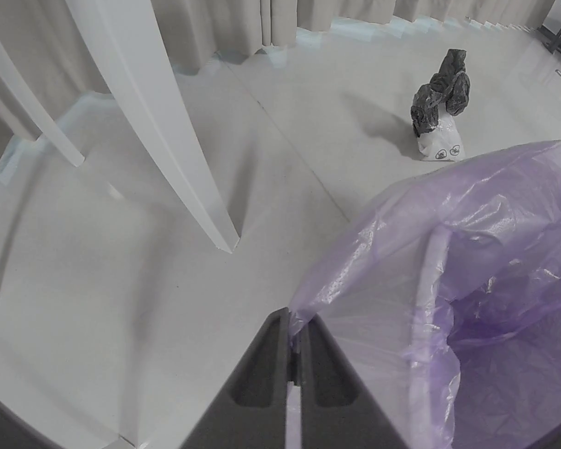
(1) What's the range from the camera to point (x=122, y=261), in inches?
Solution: Point (x=122, y=261) sits about 12.6 in away.
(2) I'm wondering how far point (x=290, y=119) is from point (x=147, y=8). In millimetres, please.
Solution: They're about 389 mm apart.
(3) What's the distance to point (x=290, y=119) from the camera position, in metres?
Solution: I'd estimate 0.429 m.
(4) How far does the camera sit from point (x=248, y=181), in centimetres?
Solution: Approximately 37.5 cm.
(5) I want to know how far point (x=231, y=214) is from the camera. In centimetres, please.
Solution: Looks like 35.4 cm.
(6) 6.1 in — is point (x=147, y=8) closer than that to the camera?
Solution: Yes
